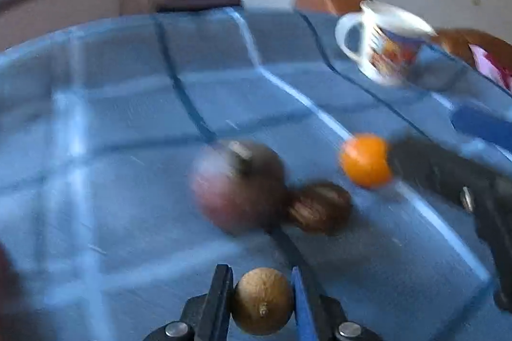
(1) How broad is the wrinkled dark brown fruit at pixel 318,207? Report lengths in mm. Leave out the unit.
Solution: 35
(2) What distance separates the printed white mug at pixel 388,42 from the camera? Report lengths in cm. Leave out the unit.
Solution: 30.4
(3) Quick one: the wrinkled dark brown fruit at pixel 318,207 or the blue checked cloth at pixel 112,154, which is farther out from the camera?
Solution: blue checked cloth
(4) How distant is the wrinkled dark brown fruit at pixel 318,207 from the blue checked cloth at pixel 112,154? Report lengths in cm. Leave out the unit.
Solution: 14.6
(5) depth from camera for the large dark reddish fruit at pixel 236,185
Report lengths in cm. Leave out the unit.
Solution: 13.4
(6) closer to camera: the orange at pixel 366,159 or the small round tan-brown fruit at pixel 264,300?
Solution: small round tan-brown fruit
